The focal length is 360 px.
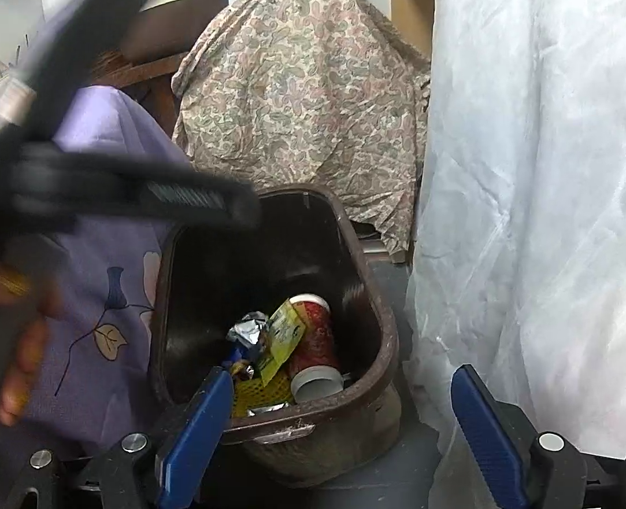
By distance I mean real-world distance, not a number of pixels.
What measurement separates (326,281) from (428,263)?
156 millimetres

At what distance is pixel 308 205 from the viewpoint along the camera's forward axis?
44.4 cm

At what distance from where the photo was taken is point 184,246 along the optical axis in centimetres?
41.3

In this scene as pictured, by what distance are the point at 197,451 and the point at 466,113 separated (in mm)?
404

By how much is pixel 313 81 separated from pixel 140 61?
0.402 meters

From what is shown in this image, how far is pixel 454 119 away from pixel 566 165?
0.752ft

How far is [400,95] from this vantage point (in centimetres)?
70.9

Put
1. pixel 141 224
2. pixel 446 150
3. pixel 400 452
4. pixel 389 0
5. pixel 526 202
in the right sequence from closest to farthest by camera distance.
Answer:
pixel 526 202
pixel 141 224
pixel 446 150
pixel 400 452
pixel 389 0

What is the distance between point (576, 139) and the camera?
165 millimetres

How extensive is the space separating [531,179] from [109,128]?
14.78 inches

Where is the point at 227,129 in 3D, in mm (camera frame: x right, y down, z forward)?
(-190, -274, 736)

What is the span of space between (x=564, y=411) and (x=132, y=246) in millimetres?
350

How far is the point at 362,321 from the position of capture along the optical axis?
346mm

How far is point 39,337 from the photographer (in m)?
0.158

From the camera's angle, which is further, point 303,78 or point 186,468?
point 303,78

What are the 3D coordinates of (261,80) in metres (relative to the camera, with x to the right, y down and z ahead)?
(-0.113, -0.364, 0.680)

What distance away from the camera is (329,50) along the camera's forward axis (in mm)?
640

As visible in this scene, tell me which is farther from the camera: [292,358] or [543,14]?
[292,358]

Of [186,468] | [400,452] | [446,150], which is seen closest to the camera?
[186,468]

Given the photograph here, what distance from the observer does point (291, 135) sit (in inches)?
29.35

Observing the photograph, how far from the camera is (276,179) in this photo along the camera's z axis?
828mm

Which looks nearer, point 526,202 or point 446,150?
point 526,202

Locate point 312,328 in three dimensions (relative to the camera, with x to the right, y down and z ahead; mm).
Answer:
(-1, 99, 470)
